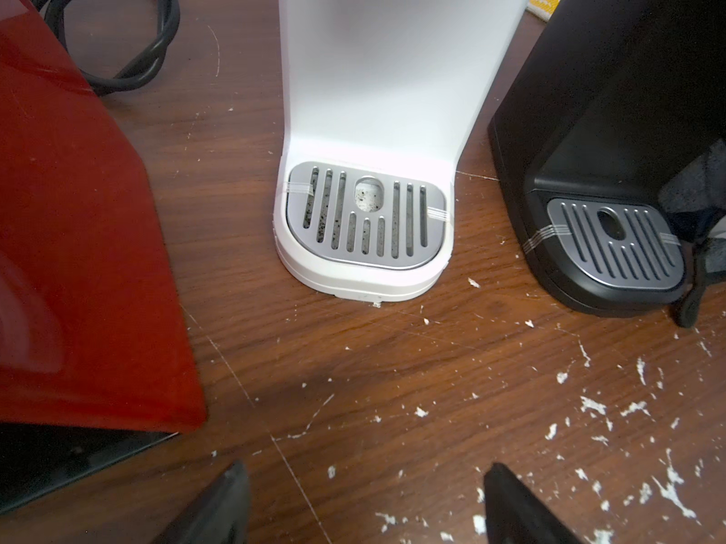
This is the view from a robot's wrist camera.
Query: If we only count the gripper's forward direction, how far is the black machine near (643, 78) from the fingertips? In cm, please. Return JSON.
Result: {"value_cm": 13.7}
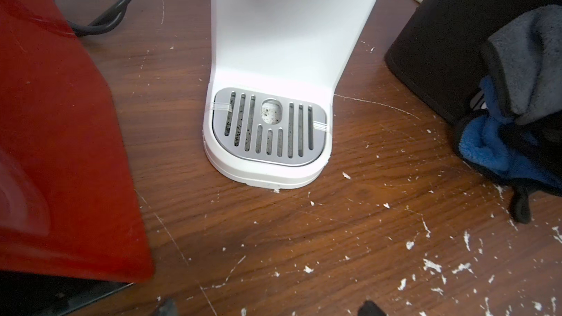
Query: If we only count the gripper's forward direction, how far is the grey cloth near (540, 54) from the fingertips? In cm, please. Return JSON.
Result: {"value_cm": 15.9}
